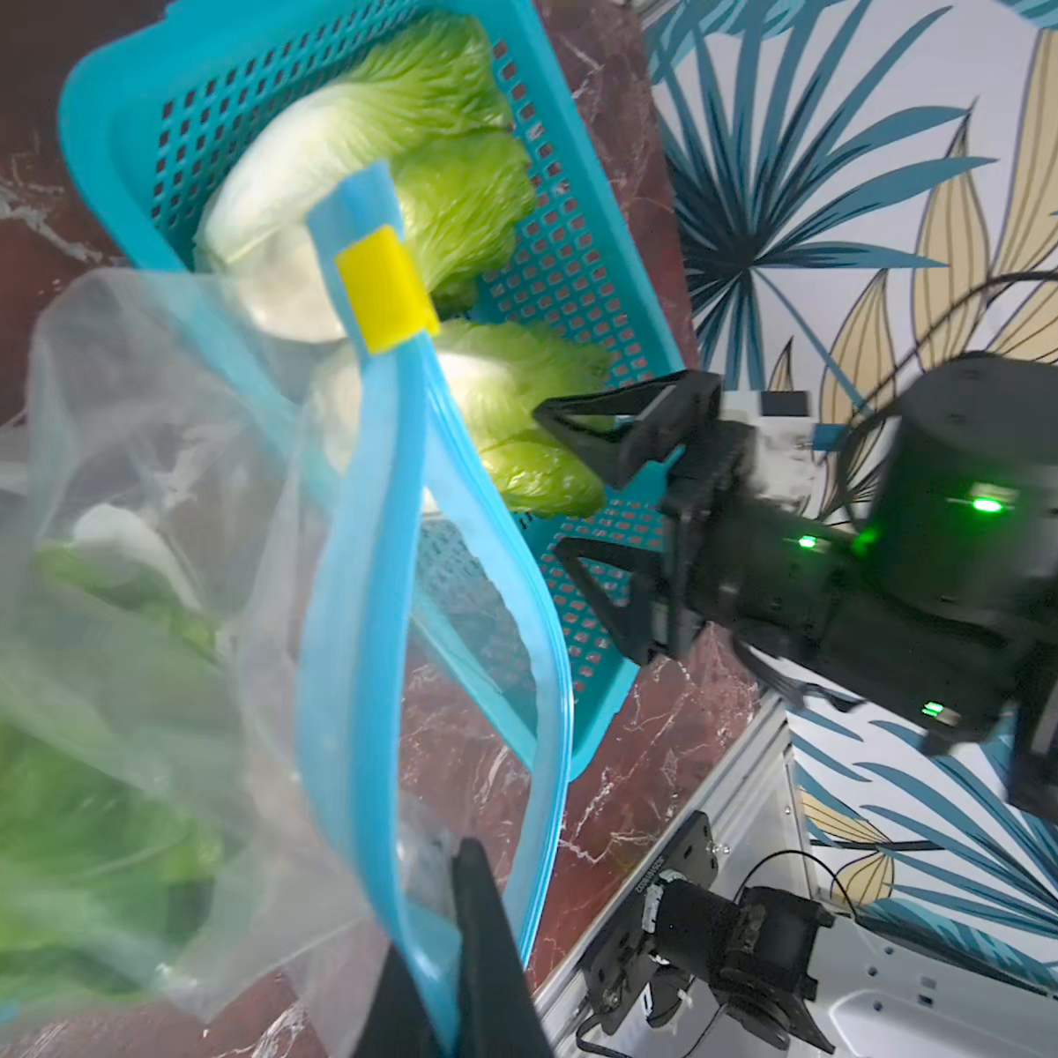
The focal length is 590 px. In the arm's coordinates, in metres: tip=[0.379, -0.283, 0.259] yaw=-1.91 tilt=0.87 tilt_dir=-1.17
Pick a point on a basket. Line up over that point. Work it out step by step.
Basket: at (177, 93)
Going straight down, the gripper lands at: (110, 675)
Gap right in the image ≈ -0.005 m (measured in the arm's xy plane; from this camera angle, the point appears right of the landing spot)
Gap up in the image ≈ 0.205 m
Image right, in the arm's axes = (cos(yaw), sin(yaw)) = (cos(-1.91), sin(-1.91)) = (-0.333, -0.943)
Image up, in the arm's axes = (-sin(yaw), cos(yaw)) = (0.943, -0.333)
Move = gap right × image right + gap up × image up = -0.005 × (-0.333, -0.943) + 0.205 × (0.943, -0.333) = (0.195, -0.064) m
New position = tip + move = (0.379, -0.283) + (0.195, -0.064) = (0.574, -0.347) m
Distance to move = √(0.195² + (-0.064)²) = 0.205 m
Already lined up (within 0.02 m)? 0.205 ≥ 0.02, so no
